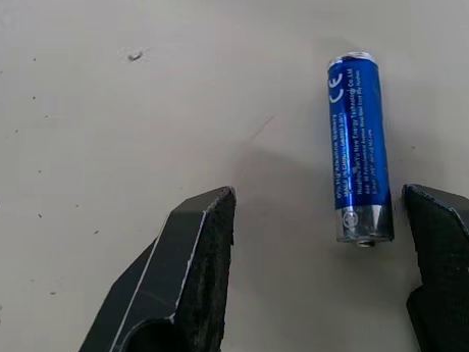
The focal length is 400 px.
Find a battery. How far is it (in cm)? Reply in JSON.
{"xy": [360, 172], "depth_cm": 9.7}
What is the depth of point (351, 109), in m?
0.102
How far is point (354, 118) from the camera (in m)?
0.101
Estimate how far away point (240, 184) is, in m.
0.109
